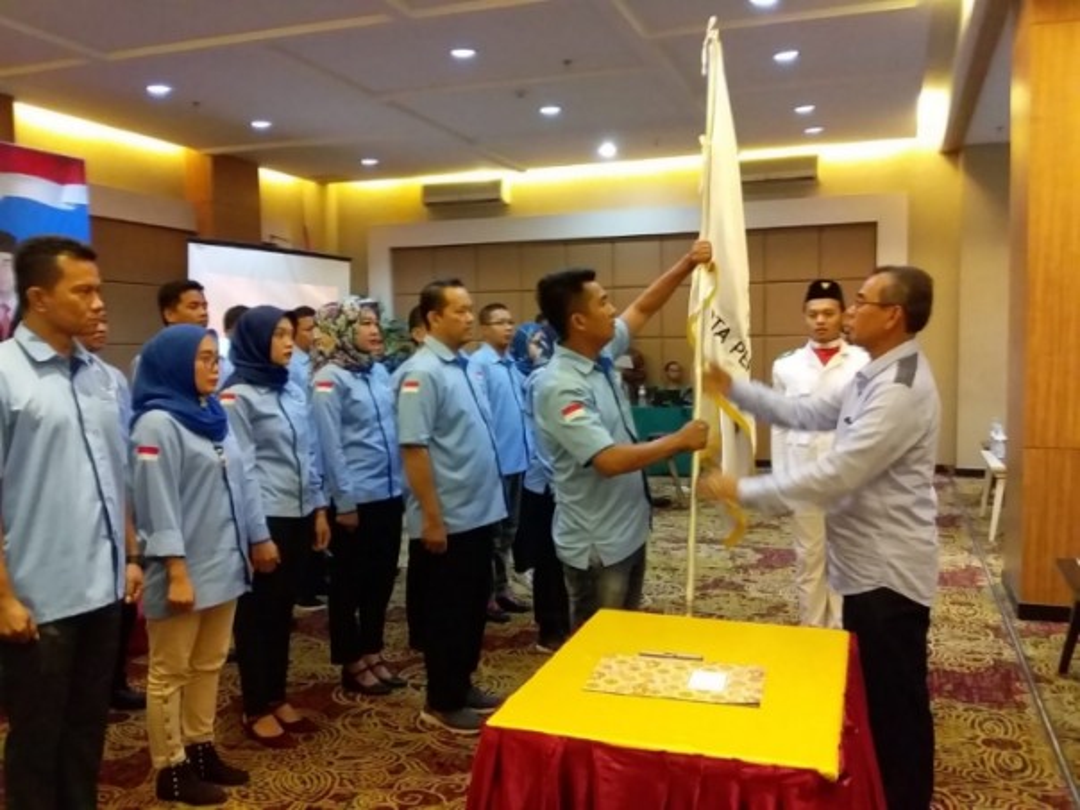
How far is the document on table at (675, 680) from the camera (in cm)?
171.2
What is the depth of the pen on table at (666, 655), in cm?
184.2
